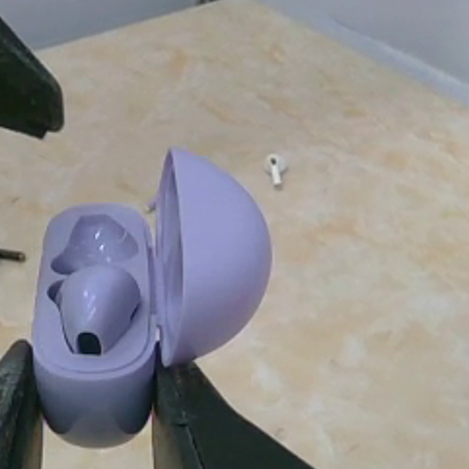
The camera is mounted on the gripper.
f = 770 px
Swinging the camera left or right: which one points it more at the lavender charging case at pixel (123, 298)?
left
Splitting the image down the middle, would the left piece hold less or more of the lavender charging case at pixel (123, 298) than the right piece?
more
